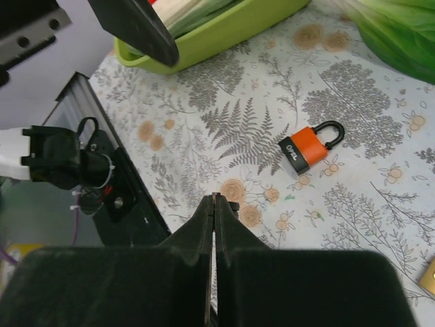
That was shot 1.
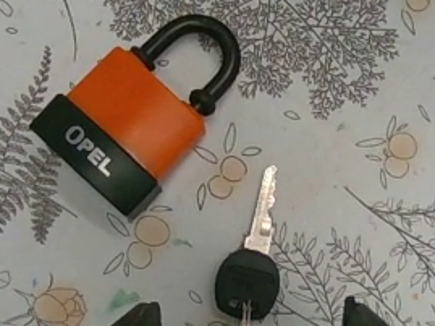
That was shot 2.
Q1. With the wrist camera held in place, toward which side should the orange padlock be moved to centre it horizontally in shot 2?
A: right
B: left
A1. A

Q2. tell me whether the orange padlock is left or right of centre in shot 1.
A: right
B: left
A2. A

